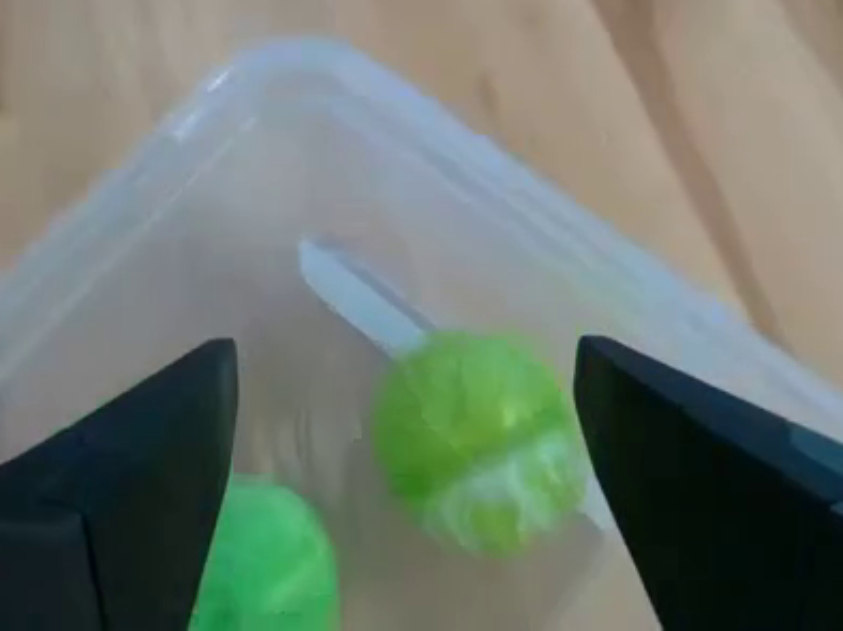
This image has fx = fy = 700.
Operator question: how far should I jog the arm left/right and up/down to center on the green leafy toy round near x=480, y=452? Measure in inches. Reply in plain English.
Along its own axes, the gripper should go toward the green leafy toy round near x=480, y=452 by 0.8 inches to the right and 1.7 inches down.

find the forward offset of the green leafy toy round near x=480, y=452 from the fingertips along the gripper's pointing direction
Measure in inches. Reply in plain English.
The along-axis distance from the fingertips to the green leafy toy round near x=480, y=452 works out to 1.3 inches.

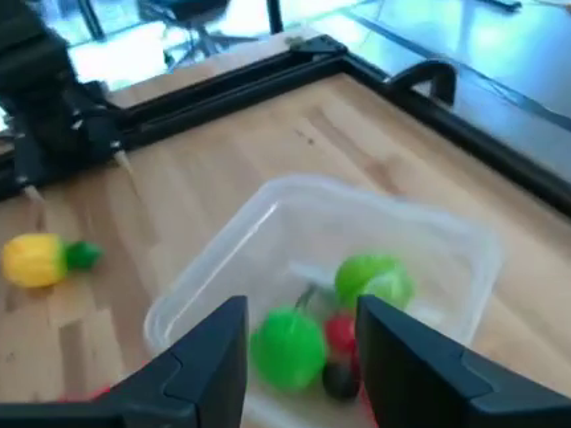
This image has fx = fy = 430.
Operator question: how far should I jog the arm left/right and up/down to center on the red berry near x=339, y=326? Measure in inches. Reply in plain English.
Along its own axes, the gripper should go toward the red berry near x=339, y=326 by 1.5 inches to the right and 3.9 inches down.

find the forward offset of the red berry near x=339, y=326 from the fingertips along the gripper's pointing direction
Measure in inches. Reply in plain English.
The along-axis distance from the fingertips to the red berry near x=339, y=326 works out to 6.0 inches.

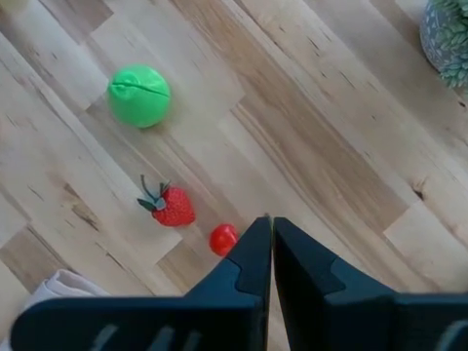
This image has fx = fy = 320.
Operator question: how far should I jog the arm left/right and up/down to center on the green round near x=138, y=92? Measure in inches. Reply in plain English.
Along its own axes, the gripper should go toward the green round near x=138, y=92 by 3.4 inches to the left and 1.3 inches up.

find the forward offset of the strawberry near x=170, y=206 from the fingertips along the gripper's pointing direction
Measure in inches. Reply in plain English.
The along-axis distance from the fingertips to the strawberry near x=170, y=206 works out to 5.3 inches.

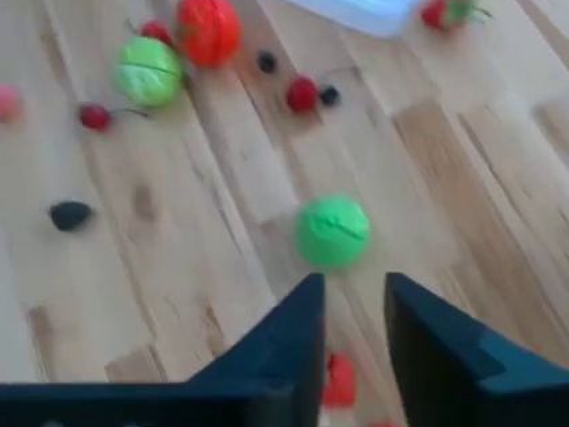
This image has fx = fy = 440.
Operator question: how far should I jog the arm left/right and up/down to center on the small red berry near x=302, y=93? Measure in inches. Reply in plain English.
Along its own axes, the gripper should go toward the small red berry near x=302, y=93 by 0.9 inches to the left and 1.0 inches up.

find the forward offset of the green round near x=149, y=74 from the fingertips along the gripper's pointing direction
Measure in inches. Reply in plain English.
The along-axis distance from the fingertips to the green round near x=149, y=74 works out to 9.7 inches.

